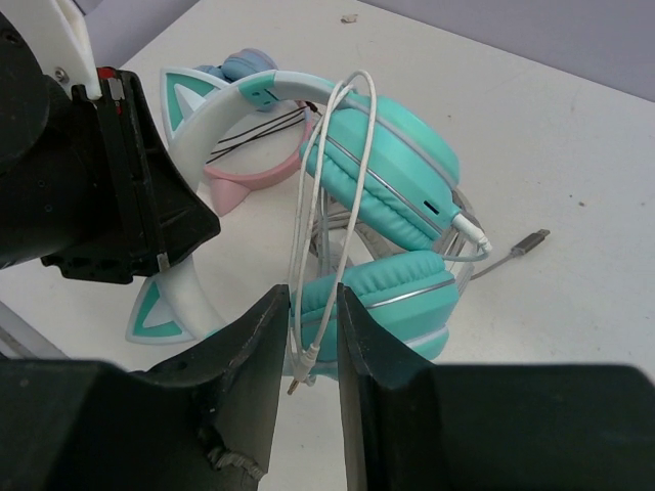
**The point at x=64, y=250 nearer to the lens than the point at x=216, y=125?**
Yes

**What depth does the camera see the point at x=600, y=261 at? Tell me briefly.**
Roughly 0.459 meters from the viewpoint.

**Quick one: the point at x=425, y=261 or the point at x=436, y=449, which is farther out from the camera? Tell me briefly.**
The point at x=425, y=261.

**What depth would a depth sensor at the camera report for the point at x=143, y=332? Tell me briefly.**
Around 0.245 meters.

**If I'm looking through this camera, how far away is the point at x=431, y=132? Tell me briefly.**
I'd estimate 0.194 meters.

